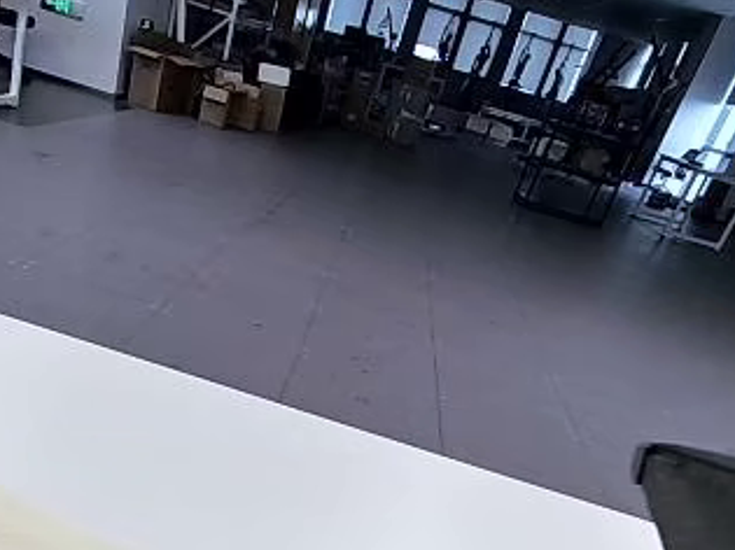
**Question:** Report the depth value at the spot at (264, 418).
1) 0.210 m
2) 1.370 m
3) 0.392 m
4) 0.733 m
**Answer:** 3)

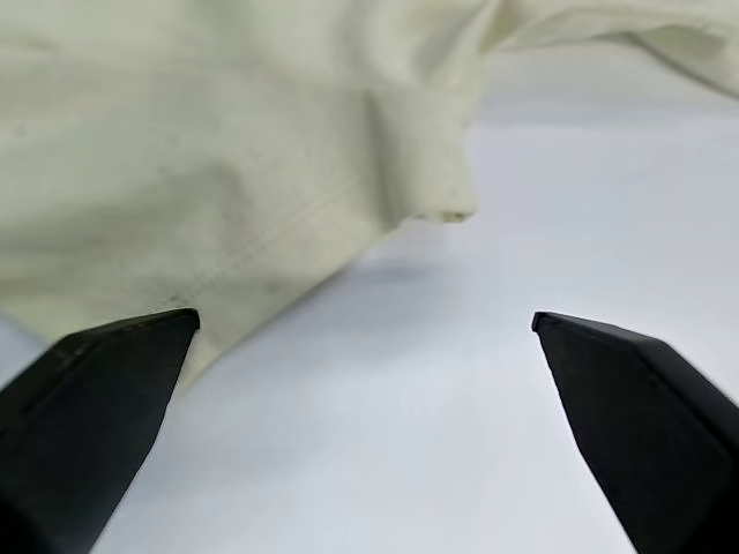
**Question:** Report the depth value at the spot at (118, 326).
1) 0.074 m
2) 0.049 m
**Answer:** 1)

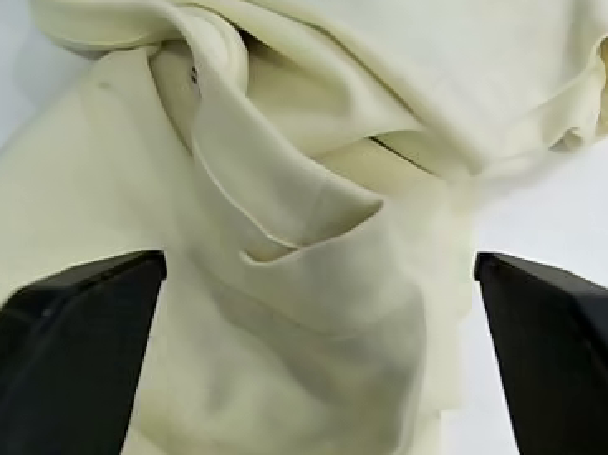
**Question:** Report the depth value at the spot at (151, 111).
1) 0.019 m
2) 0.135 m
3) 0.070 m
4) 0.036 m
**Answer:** 2)

